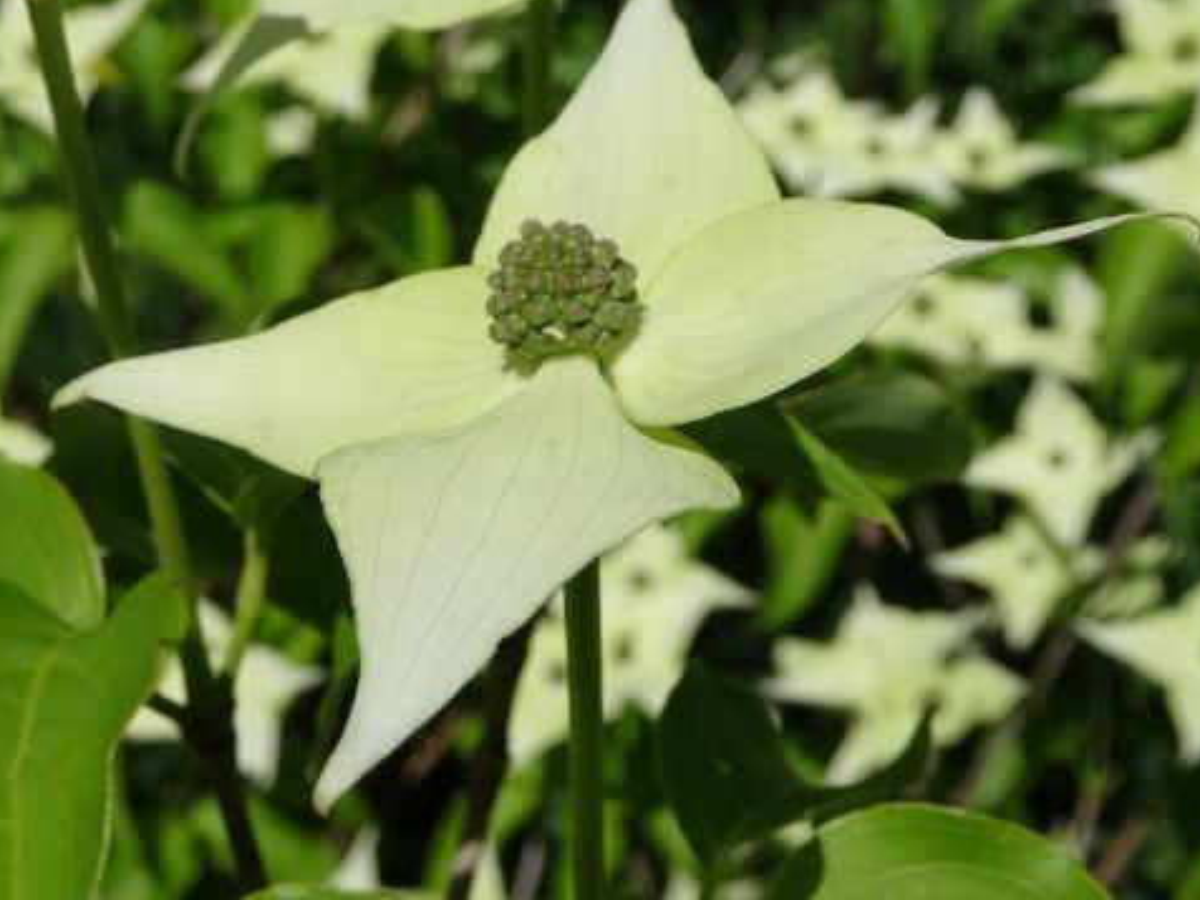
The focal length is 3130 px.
1. Can you tell how far the green leaf at x=750, y=767 is from the camera? Roughly is fine. Say it as you would aloud.
ten inches
2. If I'm looking through this camera, how far away is the dogwood flower at x=545, y=366? Roughly is fine. Say it as you would aloud.
nine inches
3. Give me the depth of the spot at x=896, y=392. Roughly is fine. Say it as you would aloud.
ten inches
4. The flower stem at x=139, y=429 — depth? Roughly is fine. Say it as you would aloud.
nine inches
5. Please report the distance between the lens and the spot at x=818, y=298. Roughly is fine. Say it as you would aloud.
eight inches
